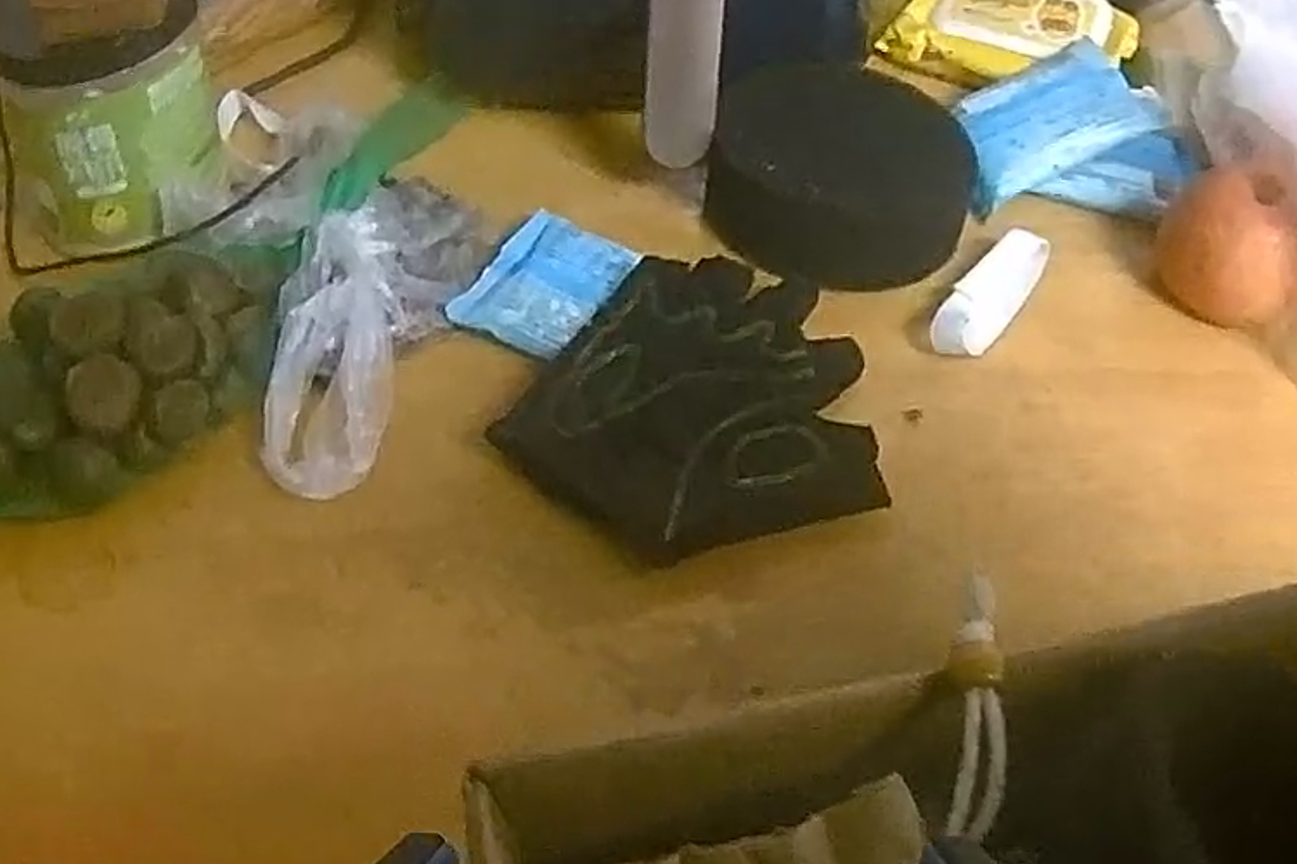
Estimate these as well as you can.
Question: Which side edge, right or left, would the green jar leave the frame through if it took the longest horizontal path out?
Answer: Right

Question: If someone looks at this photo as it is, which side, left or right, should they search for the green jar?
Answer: Left

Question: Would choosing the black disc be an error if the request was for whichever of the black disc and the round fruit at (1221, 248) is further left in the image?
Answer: No

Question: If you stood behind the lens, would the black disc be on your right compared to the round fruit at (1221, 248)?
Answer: No

